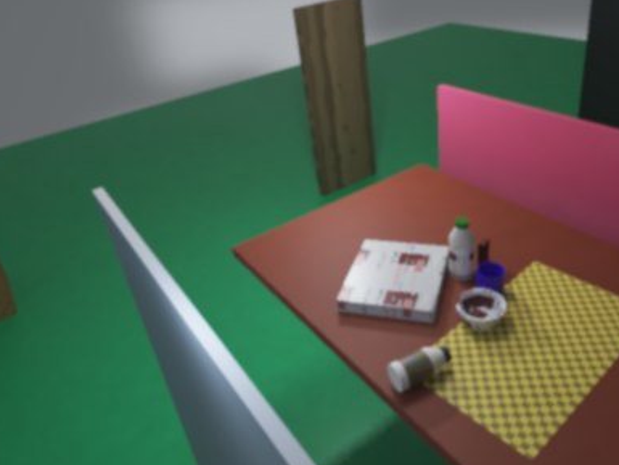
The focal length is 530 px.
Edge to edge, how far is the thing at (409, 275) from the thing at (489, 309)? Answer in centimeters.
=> around 4.3 centimeters
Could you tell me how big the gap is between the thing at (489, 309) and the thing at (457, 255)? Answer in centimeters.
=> around 8.1 centimeters
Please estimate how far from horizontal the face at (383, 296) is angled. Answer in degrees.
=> around 1°
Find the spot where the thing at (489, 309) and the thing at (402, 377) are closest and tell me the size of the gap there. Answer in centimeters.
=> around 8.5 centimeters
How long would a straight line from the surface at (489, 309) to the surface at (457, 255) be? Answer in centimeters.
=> around 13.6 centimeters
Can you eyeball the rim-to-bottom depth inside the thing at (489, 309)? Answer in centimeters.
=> around 3.5 centimeters
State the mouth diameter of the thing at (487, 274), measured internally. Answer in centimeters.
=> around 5.6 centimeters
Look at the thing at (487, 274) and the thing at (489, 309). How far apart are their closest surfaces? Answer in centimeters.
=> around 1.9 centimeters
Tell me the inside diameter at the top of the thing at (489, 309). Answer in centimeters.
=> around 8.7 centimeters
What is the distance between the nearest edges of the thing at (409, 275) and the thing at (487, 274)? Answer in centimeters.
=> around 7.4 centimeters
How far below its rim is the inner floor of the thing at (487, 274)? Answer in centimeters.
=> around 5.2 centimeters
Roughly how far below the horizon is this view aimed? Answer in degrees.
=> around 32°
